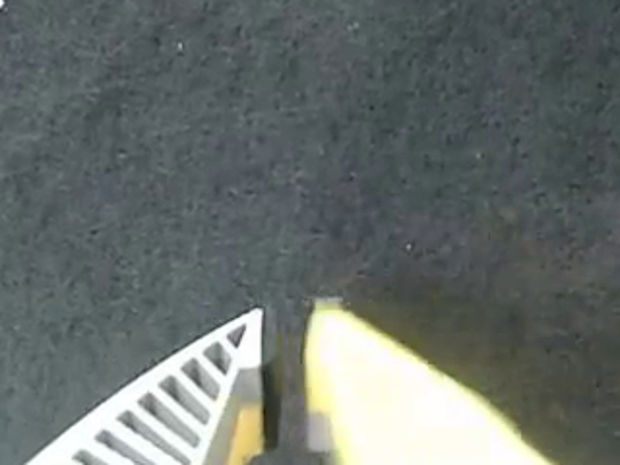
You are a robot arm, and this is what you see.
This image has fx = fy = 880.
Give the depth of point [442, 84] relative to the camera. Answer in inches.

About 5.7 inches.

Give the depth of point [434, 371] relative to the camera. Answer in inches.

About 5.6 inches.

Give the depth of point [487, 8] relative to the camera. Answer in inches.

About 5.7 inches.

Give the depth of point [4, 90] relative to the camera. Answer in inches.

About 6.5 inches.

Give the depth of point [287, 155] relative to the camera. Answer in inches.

About 5.9 inches.

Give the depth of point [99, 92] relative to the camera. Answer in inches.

About 6.3 inches.

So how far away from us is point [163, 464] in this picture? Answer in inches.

About 3.8 inches.

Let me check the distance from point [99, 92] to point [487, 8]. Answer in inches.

About 2.8 inches.

